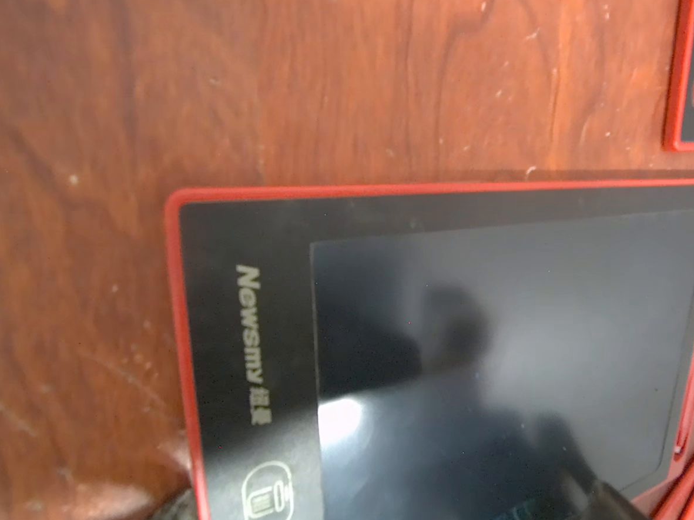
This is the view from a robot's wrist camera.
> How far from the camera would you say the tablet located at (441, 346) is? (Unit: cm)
11.3 centimeters.
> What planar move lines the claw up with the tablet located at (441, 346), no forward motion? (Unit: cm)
Right by 1.3 centimeters, up by 1.9 centimeters.
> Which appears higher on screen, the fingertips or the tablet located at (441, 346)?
The tablet located at (441, 346).
